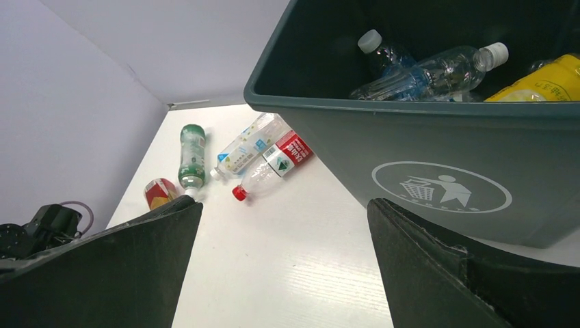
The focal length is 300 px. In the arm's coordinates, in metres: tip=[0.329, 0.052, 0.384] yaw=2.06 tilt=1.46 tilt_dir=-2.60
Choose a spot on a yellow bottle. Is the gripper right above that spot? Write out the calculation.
Yellow bottle: at (550, 85)
Spot straight below the gripper: (397, 300)
Error right in the picture ≈ 0.201 m
Error up in the picture ≈ 0.146 m
Picture right, in the arm's axes = (cos(yaw), sin(yaw)) = (cos(2.06), sin(2.06)) = (-0.470, 0.883)
Picture up, in the arm's axes = (-sin(yaw), cos(yaw)) = (-0.883, -0.470)
Move = error right × picture right + error up × picture up = 0.201 × (-0.470, 0.883) + 0.146 × (-0.883, -0.470) = (-0.223, 0.109) m
Target = tip + move = (0.329, 0.052) + (-0.223, 0.109) = (0.106, 0.161) m
Length of the move = √((-0.223)² + 0.109²) = 0.248 m
Lined up (within 0.02 m)? 0.248 ≥ 0.02, so no
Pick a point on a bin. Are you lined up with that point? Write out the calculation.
Bin: at (474, 163)
Spot straight below the gripper: (397, 300)
Error right in the picture ≈ 0.109 m
Error up in the picture ≈ 0.061 m
Picture right, in the arm's axes = (cos(yaw), sin(yaw)) = (cos(2.06), sin(2.06)) = (-0.470, 0.883)
Picture up, in the arm's axes = (-sin(yaw), cos(yaw)) = (-0.883, -0.470)
Move = error right × picture right + error up × picture up = 0.109 × (-0.470, 0.883) + 0.061 × (-0.883, -0.470) = (-0.105, 0.068) m
Target = tip + move = (0.329, 0.052) + (-0.105, 0.068) = (0.224, 0.120) m
Length of the move = √((-0.105)² + 0.068²) = 0.125 m
Lined up (within 0.02 m)? 0.125 ≥ 0.02, so no
